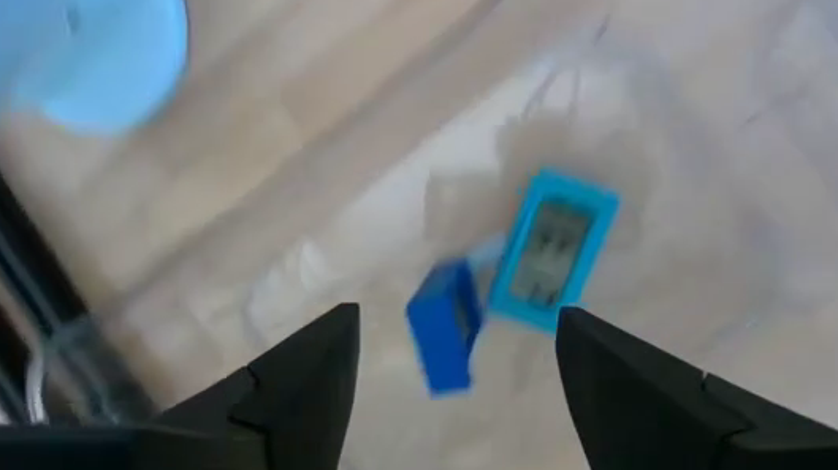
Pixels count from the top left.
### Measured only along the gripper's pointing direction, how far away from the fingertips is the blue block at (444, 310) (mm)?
63mm

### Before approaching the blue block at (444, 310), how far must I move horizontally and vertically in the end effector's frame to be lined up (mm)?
2mm to the right / 29mm down

